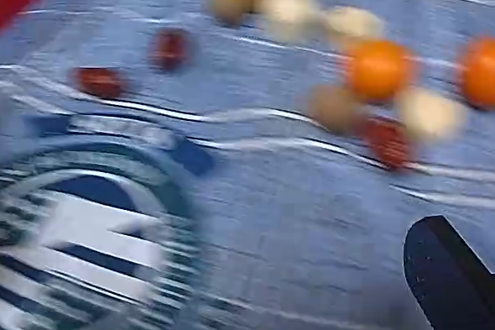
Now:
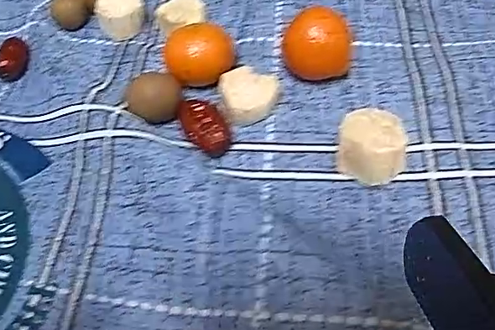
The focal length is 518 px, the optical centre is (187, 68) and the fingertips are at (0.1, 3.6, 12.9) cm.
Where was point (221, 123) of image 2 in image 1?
[403, 142]
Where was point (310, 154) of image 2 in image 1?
[483, 182]
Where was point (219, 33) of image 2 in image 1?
[397, 50]
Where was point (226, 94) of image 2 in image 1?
[404, 113]
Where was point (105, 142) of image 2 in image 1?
[286, 150]
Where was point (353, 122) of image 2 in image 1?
out of view
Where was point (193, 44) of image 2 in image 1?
[380, 60]
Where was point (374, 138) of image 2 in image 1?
out of view
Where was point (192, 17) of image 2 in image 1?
[369, 30]
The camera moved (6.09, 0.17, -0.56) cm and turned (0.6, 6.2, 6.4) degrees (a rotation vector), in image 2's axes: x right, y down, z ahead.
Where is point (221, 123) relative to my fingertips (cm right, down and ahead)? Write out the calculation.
Match in image 1: (403, 142)
Lens distortion: too large to triangulate
Depth by eye ≈ 21.6 cm
Right of the camera = (x - centre x) × depth / focal length = (221 - 187) × 21.6 / 518 = 1.4 cm
Down from the camera = (y - centre y) × depth / focal length = (123 - 68) × 21.6 / 518 = 2.3 cm
Offset = (right, down, depth) - fingertips = (1.4, 2.3, 21.6) - (0.1, 3.6, 12.9) = (1.3, -1.3, 8.7) cm
Between the fingers? no
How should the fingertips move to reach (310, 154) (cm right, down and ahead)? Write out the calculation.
Match in image 1: (483, 182)
Lens distortion: too large to triangulate
Depth by eye ≈ 21.1 cm
Right of the camera ≈ 5.2 cm
Down from the camera ≈ 3.6 cm
Offset = (right, down, depth) - fingertips = (5.2, 3.6, 21.1) - (0.1, 3.6, 12.9) = (5.1, 0.0, 8.2) cm
Between the fingers? no
